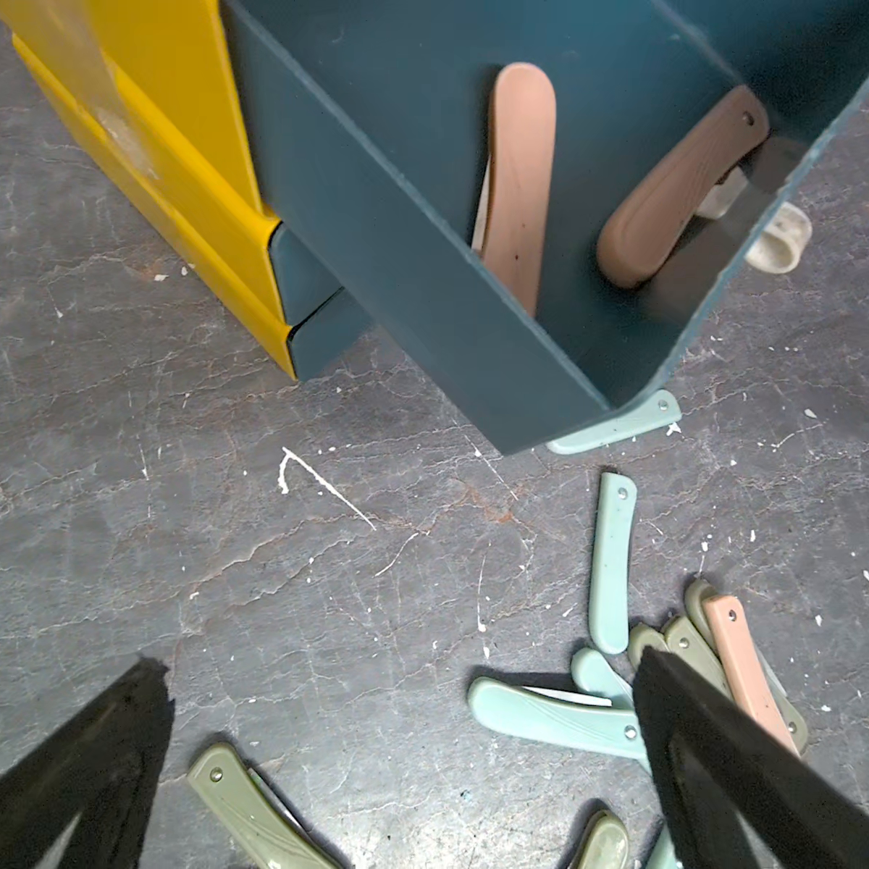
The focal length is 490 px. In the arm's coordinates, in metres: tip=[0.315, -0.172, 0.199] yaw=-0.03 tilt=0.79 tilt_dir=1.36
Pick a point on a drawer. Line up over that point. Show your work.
Drawer: at (381, 164)
Spot straight below the gripper: (347, 619)
Gap right in the image ≈ -0.011 m, ignoring height (the point only appears right of the landing spot because of the viewpoint)
Gap up in the image ≈ 0.091 m
Image right, in the arm's axes = (cos(yaw), sin(yaw)) = (cos(-0.03), sin(-0.03)) = (1.000, -0.030)
Image up, in the arm's axes = (-sin(yaw), cos(yaw)) = (0.030, 1.000)
Move = gap right × image right + gap up × image up = -0.011 × (1.000, -0.030) + 0.091 × (0.030, 1.000) = (-0.008, 0.091) m
Goal = tip + move = (0.315, -0.172) + (-0.008, 0.091) = (0.307, -0.081) m
Length of the move = √((-0.008)² + 0.091²) = 0.091 m
Lined up to begin with (within 0.02 m)? 0.091 ≥ 0.02, so no
